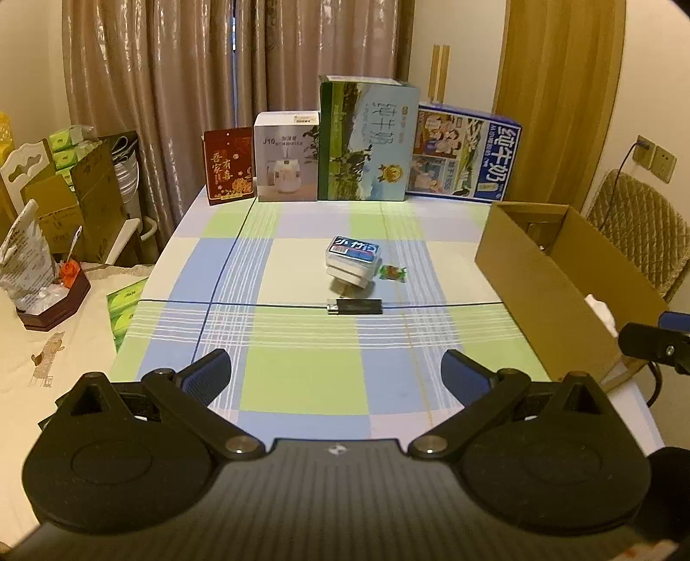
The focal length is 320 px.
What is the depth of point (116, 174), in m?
1.125
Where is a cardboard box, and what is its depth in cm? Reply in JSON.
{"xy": [540, 256], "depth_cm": 38.0}
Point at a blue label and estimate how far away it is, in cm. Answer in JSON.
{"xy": [348, 248], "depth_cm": 52.6}
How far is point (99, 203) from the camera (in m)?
0.964
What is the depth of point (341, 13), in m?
1.096
